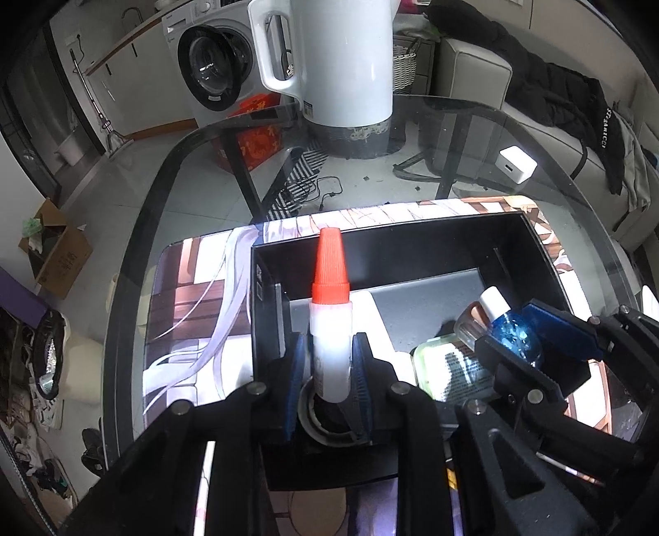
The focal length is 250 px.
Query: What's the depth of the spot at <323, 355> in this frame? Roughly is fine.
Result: Approx. 5 in
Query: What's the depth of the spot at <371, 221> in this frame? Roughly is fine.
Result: Approx. 9 in
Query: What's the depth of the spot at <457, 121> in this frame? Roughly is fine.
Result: Approx. 13 in
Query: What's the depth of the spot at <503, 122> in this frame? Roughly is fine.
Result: Approx. 14 in
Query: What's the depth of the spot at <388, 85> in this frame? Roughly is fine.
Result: Approx. 11 in
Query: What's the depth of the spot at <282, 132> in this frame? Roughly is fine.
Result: Approx. 13 in
